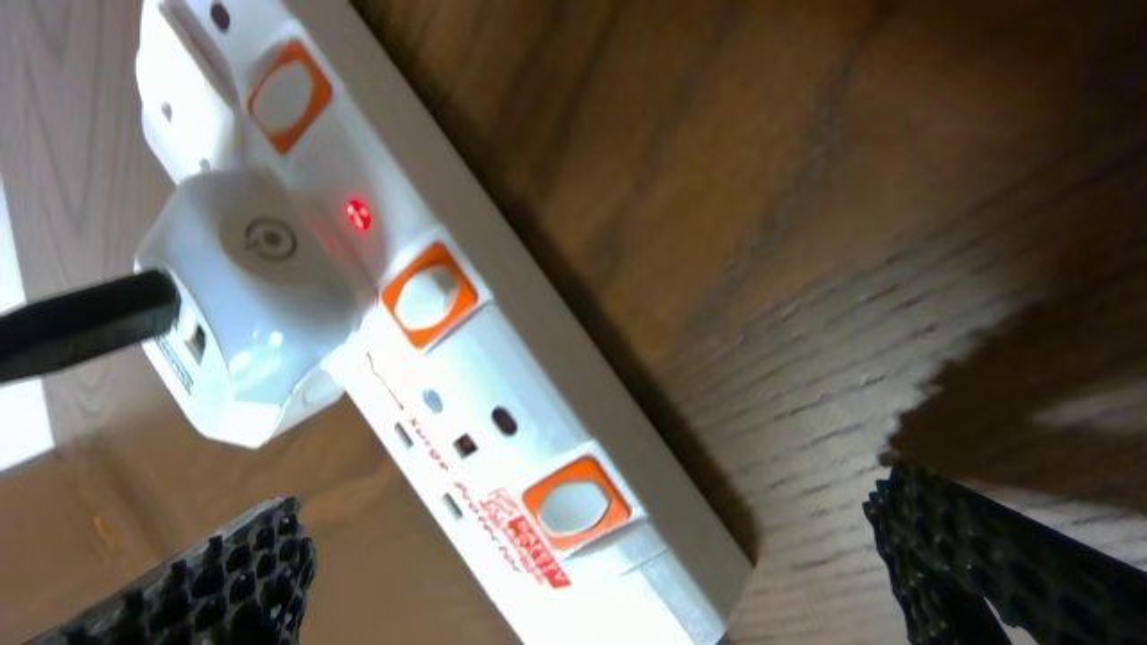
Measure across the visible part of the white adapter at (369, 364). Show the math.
Real size ≈ 8.1 cm
Opposite edges: (254, 447), (525, 253)
Apparent size = √((525 - 254)² + (447 - 253)²) = 333 px
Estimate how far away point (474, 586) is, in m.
0.22
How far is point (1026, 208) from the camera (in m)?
0.08
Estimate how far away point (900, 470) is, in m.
0.09
